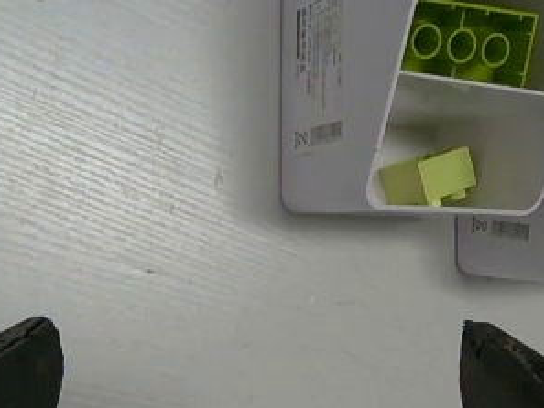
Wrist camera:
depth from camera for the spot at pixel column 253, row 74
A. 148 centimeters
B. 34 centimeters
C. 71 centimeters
B. 34 centimeters
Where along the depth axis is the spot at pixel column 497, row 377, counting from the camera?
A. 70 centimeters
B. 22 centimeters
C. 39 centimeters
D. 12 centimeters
D. 12 centimeters
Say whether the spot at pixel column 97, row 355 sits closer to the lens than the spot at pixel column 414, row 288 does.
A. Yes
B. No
A. Yes
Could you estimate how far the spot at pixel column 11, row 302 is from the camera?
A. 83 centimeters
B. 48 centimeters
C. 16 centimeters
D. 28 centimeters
D. 28 centimeters
